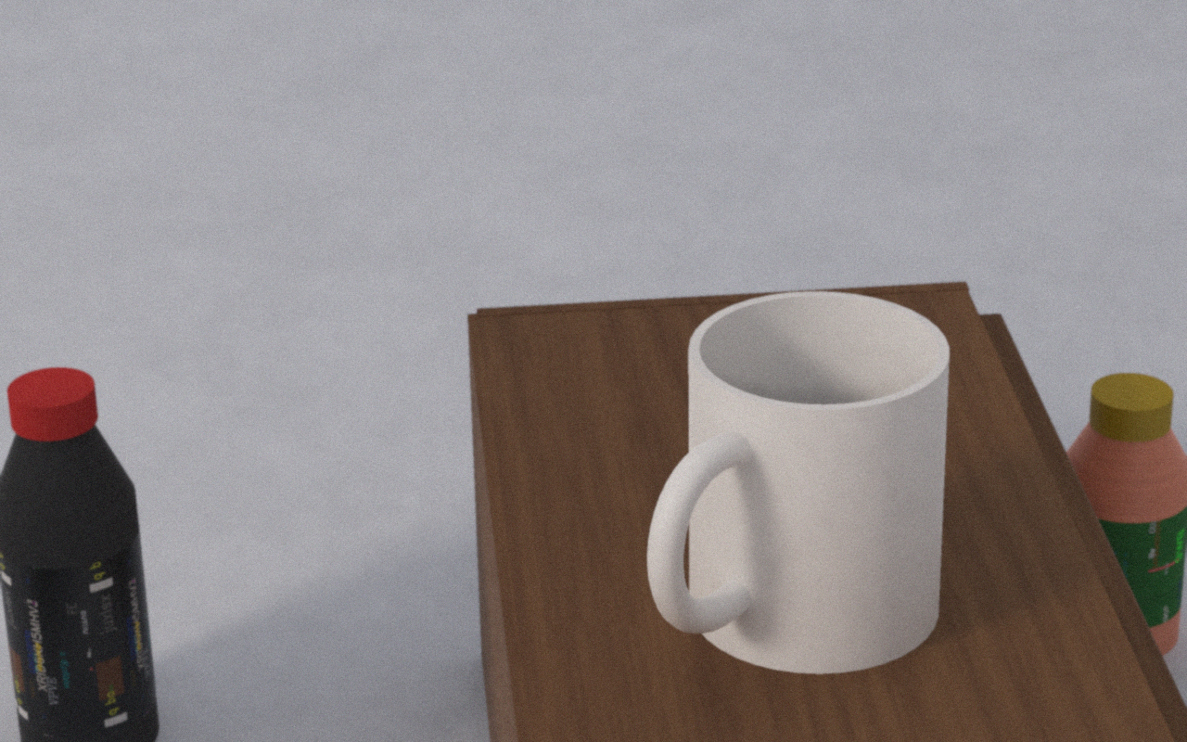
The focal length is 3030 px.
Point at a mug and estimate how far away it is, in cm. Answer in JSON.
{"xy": [808, 484], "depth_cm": 84.2}
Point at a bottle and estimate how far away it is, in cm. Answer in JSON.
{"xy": [72, 570], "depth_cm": 104.7}
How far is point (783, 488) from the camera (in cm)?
84.5
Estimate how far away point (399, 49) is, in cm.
171.1
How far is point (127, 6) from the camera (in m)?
1.780
